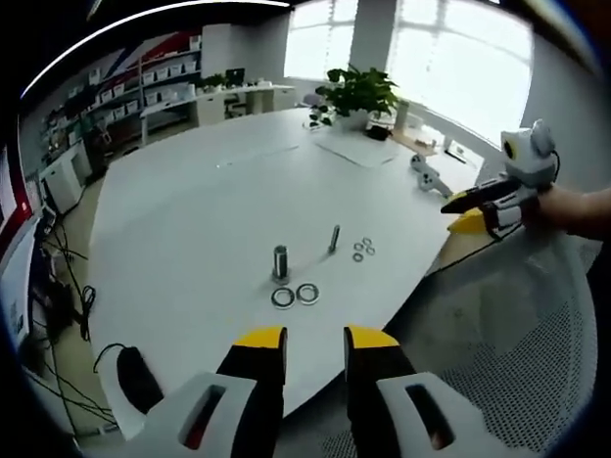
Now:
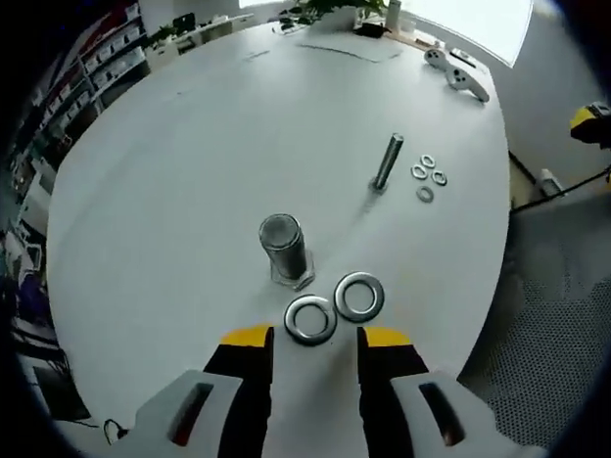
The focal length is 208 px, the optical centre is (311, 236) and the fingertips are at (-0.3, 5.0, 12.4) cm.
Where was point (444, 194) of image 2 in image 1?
[369, 259]
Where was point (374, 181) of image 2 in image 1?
[330, 246]
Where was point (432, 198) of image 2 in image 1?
[361, 259]
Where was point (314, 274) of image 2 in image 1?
[290, 279]
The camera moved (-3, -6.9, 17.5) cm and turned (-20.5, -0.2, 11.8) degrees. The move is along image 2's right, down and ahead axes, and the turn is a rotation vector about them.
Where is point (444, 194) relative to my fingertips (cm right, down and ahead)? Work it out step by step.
Match in image 1: (369, 259)
Lens distortion: too large to triangulate
Depth ≈ 17.5 cm
Right of the camera ≈ 13.3 cm
Down from the camera ≈ -4.3 cm
Offset = (right, down, depth) − fingertips = (13.3, -4.3, 17.5) − (-0.3, 5.0, 12.4) = (13.6, -9.3, 5.1) cm
Would the fingertips close on that exact spot? no
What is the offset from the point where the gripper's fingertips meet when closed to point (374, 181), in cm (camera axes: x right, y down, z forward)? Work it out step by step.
Match in image 1: (330, 246)
Lens distortion: small
Without the rotation = (330, 246) rotated by (20.5, 0.2, -11.8) degrees = (325, 165)
Shift in x = 325 − 374 = -49 px
Pixels from centre = 325 − 311 = 14 px
Depth = (focal length × move right − pixels from centre × move ahead) / shift = (208 × (-3) − 14 × 17.5) / (-49) = (-624 − 245) / (-49) = -869 / (-49) = 17.7 cm
Right of the camera ≈ 5.7 cm
Down from the camera ≈ -5.0 cm
Offset = (right, down, depth) − fingertips = (5.7, -5.0, 17.7) − (-0.3, 5.0, 12.4) = (6.0, -10.0, 5.3) cm
Would the fingertips close on that exact spot? no
